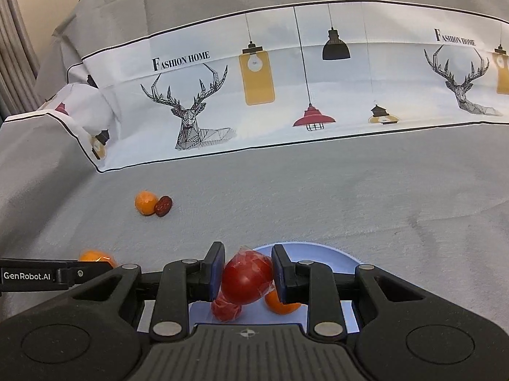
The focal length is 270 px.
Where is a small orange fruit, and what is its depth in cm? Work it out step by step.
Pixel: (146, 201)
Opposite edges: (141, 214), (149, 191)
Size in pixels = √((149 - 141)² + (214 - 191)²) = 24 px
Real size ≈ 3.6 cm
Distance from the camera = focal length × real size / size in pixels = 270 × 3.6 / 24 = 40.5 cm
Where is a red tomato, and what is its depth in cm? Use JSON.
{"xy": [248, 276], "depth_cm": 12.2}
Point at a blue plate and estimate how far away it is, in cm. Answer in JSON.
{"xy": [256, 314], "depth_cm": 25.4}
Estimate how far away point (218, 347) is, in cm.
4.9
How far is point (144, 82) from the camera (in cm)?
53.7
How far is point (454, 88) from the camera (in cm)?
45.3
